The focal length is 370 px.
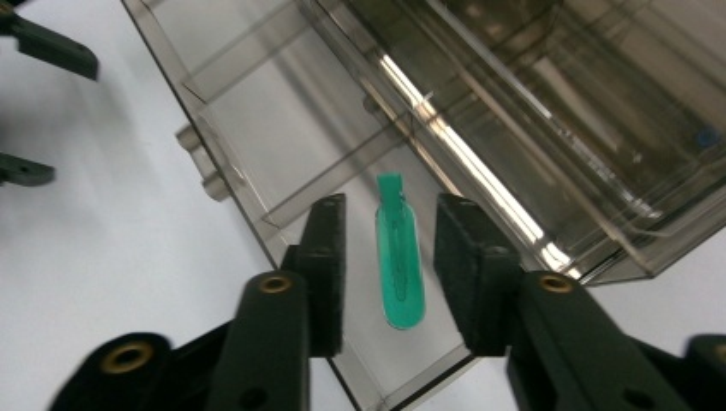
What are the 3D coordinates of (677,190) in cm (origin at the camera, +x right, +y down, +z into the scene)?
(15.9, -0.7, 18.6)

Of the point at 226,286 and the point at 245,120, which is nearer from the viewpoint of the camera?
the point at 226,286

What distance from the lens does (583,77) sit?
0.21m

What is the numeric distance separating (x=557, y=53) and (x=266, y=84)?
0.603ft

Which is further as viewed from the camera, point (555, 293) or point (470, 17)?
point (470, 17)

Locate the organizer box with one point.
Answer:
(232, 172)

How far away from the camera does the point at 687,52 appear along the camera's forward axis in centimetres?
20.6

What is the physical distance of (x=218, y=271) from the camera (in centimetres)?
21.7

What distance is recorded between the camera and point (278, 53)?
25.9 cm

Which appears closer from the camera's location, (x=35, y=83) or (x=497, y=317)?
(x=497, y=317)

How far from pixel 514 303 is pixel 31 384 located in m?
0.28

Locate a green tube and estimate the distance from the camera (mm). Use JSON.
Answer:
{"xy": [398, 261], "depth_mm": 112}

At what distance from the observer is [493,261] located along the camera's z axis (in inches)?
2.82

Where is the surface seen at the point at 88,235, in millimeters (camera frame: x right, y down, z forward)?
(-176, 20, 238)

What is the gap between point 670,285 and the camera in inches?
6.98

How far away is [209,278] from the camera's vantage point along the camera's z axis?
21.7 cm

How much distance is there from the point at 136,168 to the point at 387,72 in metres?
0.18

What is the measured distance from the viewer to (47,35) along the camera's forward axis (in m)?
0.23

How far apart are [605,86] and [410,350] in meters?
0.18
